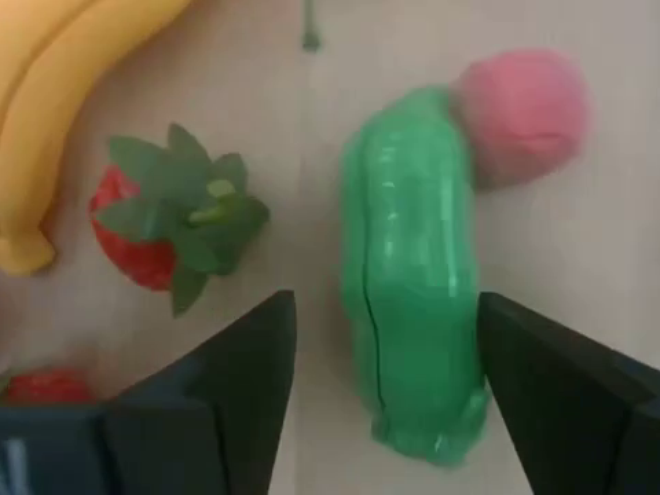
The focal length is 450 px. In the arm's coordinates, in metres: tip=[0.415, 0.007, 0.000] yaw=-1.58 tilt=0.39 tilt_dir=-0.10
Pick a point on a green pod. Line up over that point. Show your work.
Green pod: pixel (410, 289)
Going straight down, the gripper lands at: (379, 322)
Offset right in the picture ≈ 0.005 m
Offset up in the picture ≈ 0.009 m
Picture right, in the arm's axes = (cos(yaw), sin(yaw)) = (cos(-1.58), sin(-1.58)) = (-0.009, -1.000)
Picture up, in the arm's axes = (-sin(yaw), cos(yaw)) = (1.000, -0.009)
Move = offset right × picture right + offset up × picture up = 0.005 × (-0.009, -1.000) + 0.009 × (1.000, -0.009) = (0.009, -0.005) m
Target = tip + move = (0.415, 0.007) + (0.009, -0.005) = (0.424, 0.002) m
Distance to move = √(0.009² + (-0.005)²) = 0.010 m
Lined up before moving (within 0.02 m)? 0.010 < 0.02, so yes
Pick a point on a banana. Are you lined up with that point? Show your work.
Banana: pixel (6, 59)
Going straight down, the gripper lands at: (379, 322)
Offset right in the picture ≈ -0.077 m
Offset up in the picture ≈ 0.054 m
Picture right, in the arm's axes = (cos(yaw), sin(yaw)) = (cos(-1.58), sin(-1.58)) = (-0.009, -1.000)
Picture up, in the arm's axes = (-sin(yaw), cos(yaw)) = (1.000, -0.009)
Move = offset right × picture right + offset up × picture up = -0.077 × (-0.009, -1.000) + 0.054 × (1.000, -0.009) = (0.055, 0.077) m
Target = tip + move = (0.415, 0.007) + (0.055, 0.077) = (0.470, 0.084) m
Distance to move = √(0.055² + 0.077²) = 0.095 m
Lined up (within 0.02 m)? 0.095 ≥ 0.02, so no
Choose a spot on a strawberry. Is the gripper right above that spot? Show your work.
Strawberry: pixel (178, 219)
Going straight down, the gripper lands at: (379, 322)
Offset right in the picture ≈ -0.044 m
Offset up in the picture ≈ 0.024 m
Picture right, in the arm's axes = (cos(yaw), sin(yaw)) = (cos(-1.58), sin(-1.58)) = (-0.009, -1.000)
Picture up, in the arm's axes = (-sin(yaw), cos(yaw)) = (1.000, -0.009)
Move = offset right × picture right + offset up × picture up = -0.044 × (-0.009, -1.000) + 0.024 × (1.000, -0.009) = (0.024, 0.044) m
Target = tip + move = (0.415, 0.007) + (0.024, 0.044) = (0.439, 0.051) m
Distance to move = √(0.024² + 0.044²) = 0.050 m
Lined up (within 0.02 m)? 0.050 ≥ 0.02, so no
